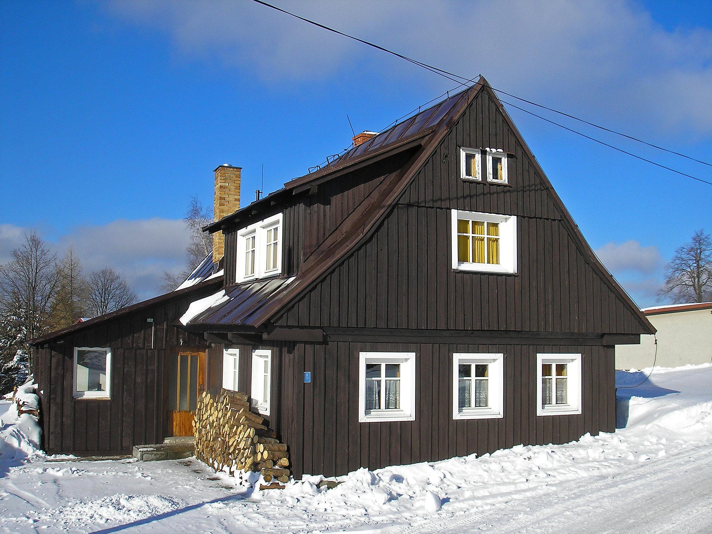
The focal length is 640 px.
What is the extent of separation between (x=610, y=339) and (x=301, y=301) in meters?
7.65

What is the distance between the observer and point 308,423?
36.3 feet

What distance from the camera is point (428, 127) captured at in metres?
13.8

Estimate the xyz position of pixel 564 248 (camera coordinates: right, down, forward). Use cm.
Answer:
(464, -41, 1419)

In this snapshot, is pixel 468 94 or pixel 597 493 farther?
pixel 468 94

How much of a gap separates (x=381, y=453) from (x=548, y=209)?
652 centimetres

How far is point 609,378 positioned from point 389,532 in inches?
329

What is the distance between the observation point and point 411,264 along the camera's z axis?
12.4 metres

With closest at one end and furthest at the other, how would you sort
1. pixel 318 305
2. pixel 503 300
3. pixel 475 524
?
pixel 475 524 < pixel 318 305 < pixel 503 300

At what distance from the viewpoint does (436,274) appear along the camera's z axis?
12648 mm

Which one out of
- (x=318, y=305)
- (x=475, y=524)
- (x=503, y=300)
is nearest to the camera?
(x=475, y=524)

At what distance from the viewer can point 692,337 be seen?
30.6m

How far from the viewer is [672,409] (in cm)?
1494

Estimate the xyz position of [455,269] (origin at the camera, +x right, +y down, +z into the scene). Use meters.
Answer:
(2.00, 0.06, 12.84)

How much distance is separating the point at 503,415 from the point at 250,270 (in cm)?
671

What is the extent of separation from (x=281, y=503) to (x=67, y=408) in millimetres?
7510

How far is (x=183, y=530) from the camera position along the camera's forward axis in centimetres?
841

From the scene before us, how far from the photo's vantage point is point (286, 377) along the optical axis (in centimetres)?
1137

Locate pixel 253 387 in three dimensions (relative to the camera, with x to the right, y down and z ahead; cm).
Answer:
(-209, 246, 1305)

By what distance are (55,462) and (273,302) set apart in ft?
22.0

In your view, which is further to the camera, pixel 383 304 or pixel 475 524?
pixel 383 304

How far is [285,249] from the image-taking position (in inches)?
512

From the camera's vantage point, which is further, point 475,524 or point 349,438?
point 349,438
